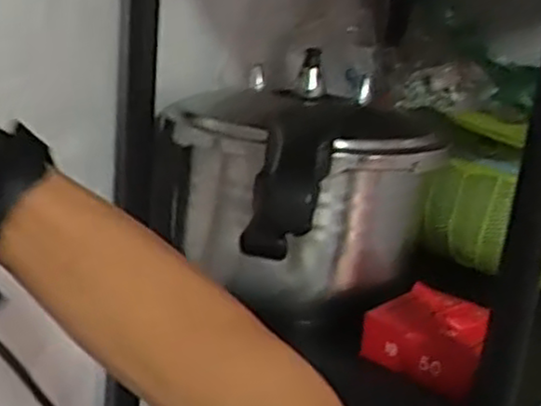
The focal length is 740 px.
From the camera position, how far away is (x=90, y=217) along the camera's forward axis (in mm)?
330

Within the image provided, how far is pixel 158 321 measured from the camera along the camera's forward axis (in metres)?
0.315

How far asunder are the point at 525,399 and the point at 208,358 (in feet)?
2.569

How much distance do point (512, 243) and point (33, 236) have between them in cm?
28.5

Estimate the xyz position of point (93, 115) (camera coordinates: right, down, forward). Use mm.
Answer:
(-152, -76, 630)

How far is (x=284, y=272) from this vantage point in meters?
0.600

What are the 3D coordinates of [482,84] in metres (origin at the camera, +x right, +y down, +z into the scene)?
(0.270, -0.152, 0.976)

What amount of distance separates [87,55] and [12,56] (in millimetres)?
82

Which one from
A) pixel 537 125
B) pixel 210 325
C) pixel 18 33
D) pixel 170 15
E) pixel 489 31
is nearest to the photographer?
pixel 210 325

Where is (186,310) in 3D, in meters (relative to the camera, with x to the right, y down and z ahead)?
(-0.036, 0.046, 0.317)

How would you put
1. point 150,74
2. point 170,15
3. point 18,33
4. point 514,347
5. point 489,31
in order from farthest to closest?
1. point 489,31
2. point 170,15
3. point 150,74
4. point 18,33
5. point 514,347

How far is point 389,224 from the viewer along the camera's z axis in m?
0.633

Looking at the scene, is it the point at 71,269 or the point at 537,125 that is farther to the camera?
the point at 537,125

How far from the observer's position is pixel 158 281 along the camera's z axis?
32.0 cm

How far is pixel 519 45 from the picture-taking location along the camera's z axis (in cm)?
86.0

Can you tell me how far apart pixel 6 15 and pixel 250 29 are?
28.9 cm

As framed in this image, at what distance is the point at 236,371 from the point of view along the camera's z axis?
31.4 centimetres

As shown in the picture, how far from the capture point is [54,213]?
0.332m

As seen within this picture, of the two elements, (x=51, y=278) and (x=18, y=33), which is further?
(x=18, y=33)

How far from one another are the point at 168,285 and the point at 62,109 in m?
0.327

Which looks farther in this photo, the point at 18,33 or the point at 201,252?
the point at 201,252

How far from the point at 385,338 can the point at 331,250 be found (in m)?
0.088

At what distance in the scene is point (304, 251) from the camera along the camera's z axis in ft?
1.970
